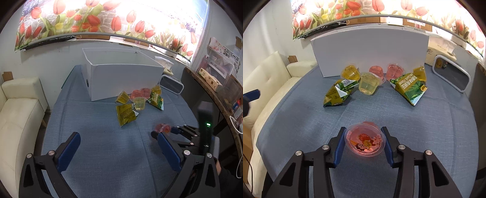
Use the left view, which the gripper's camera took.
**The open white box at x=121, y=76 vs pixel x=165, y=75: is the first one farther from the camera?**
No

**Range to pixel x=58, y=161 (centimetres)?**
Its depth is about 5.6 centimetres.

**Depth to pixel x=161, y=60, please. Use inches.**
The camera is 16.6 inches from pixel x=161, y=60.

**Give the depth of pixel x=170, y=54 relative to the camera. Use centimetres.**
61.9 centimetres or so.

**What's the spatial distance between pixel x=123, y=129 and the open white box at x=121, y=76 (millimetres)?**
They're about 150 millimetres apart.

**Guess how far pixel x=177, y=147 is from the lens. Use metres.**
The depth is 0.072 metres.

